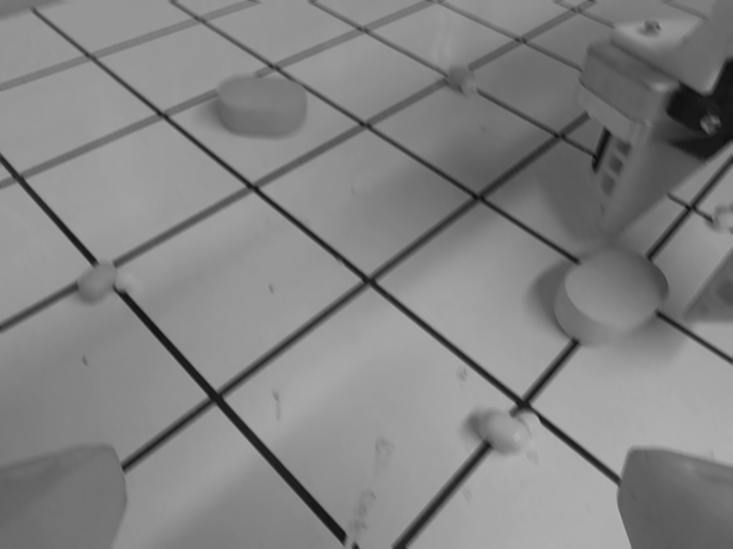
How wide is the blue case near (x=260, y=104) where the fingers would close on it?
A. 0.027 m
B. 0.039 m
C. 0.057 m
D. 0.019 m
C. 0.057 m

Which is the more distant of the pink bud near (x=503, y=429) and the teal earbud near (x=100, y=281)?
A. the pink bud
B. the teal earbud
B. the teal earbud

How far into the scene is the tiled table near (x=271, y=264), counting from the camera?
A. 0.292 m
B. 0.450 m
A. 0.292 m

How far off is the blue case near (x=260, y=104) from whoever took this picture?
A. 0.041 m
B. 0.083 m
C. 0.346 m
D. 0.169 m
C. 0.346 m

